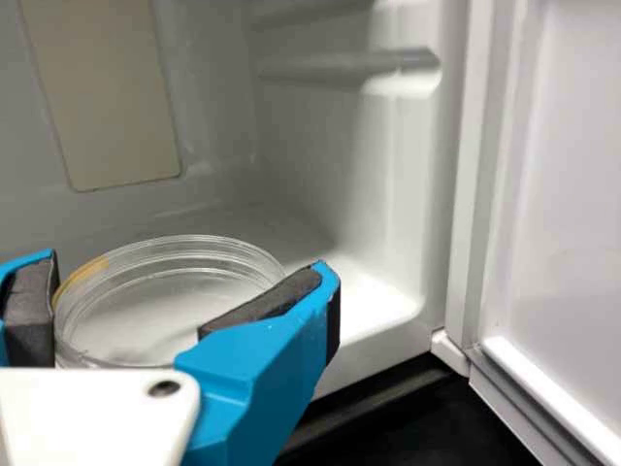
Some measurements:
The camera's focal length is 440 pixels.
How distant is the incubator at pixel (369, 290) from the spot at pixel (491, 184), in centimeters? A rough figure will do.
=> 12 centimeters.
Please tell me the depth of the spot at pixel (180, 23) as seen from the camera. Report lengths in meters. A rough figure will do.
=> 0.42 meters.
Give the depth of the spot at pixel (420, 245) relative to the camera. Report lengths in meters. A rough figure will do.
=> 0.27 meters.
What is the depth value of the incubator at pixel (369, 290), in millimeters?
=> 304 millimeters.
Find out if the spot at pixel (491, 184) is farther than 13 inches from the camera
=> No.
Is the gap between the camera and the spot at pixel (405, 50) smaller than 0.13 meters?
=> No.
